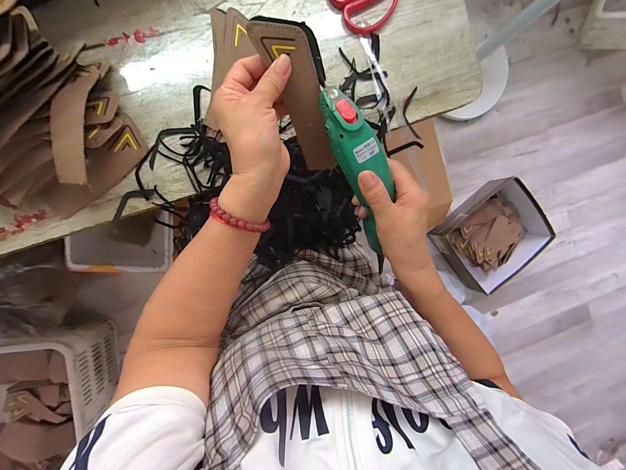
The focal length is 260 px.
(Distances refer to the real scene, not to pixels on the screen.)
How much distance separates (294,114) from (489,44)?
0.92m

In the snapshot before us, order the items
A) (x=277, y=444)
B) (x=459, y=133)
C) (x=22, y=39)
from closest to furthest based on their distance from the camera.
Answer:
(x=277, y=444) < (x=22, y=39) < (x=459, y=133)

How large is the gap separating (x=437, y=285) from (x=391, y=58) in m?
0.33

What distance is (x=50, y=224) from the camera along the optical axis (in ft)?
1.16

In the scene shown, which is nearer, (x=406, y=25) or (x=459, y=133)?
(x=406, y=25)

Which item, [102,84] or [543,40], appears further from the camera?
[543,40]

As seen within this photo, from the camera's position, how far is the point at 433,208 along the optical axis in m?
0.92

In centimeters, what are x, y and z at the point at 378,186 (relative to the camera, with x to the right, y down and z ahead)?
(6.4, -4.7, 25.7)

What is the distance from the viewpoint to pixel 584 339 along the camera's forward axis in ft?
3.58

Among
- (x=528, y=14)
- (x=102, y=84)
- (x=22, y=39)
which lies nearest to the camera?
(x=22, y=39)

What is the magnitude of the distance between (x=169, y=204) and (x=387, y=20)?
41.1 cm

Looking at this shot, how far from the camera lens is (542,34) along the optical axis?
100.7 cm

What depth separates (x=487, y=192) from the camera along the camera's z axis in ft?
3.11

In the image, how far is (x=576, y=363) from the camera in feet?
3.68

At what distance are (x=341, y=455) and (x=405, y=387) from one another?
0.07 m

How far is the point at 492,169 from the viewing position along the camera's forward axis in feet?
3.35

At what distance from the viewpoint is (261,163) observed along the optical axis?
22.8cm

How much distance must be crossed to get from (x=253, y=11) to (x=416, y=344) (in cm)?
46.5

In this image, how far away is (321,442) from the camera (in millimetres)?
178

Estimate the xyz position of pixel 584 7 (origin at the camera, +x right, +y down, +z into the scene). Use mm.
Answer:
(1071, -897, 1038)

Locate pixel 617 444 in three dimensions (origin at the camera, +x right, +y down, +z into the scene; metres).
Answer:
(1.333, 0.916, 1.150)

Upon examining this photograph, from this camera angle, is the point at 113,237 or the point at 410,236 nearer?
the point at 410,236

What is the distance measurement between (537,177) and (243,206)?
4.148 ft
